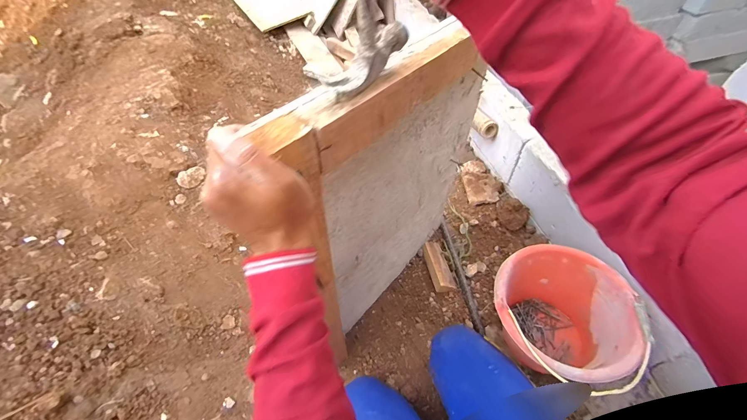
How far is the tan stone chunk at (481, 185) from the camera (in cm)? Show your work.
Endpoints: (477, 160), (477, 205)
Physical size ~ 16.5 cm
Apparent size = 205 - 160 = 45 px
Focal length ~ 320 px
Distance = focal length * physical size / apparent size = 320 * 16.5 / 45 = 117.3 cm
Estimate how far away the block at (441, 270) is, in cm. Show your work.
Endpoints: (429, 241), (447, 292)
Physical size ~ 15.8 cm
Apparent size = sqrt((447 - 429)**2 + (292 - 241)**2) = 54 px
Distance = focal length * physical size / apparent size = 320 * 15.8 / 54 = 93.6 cm
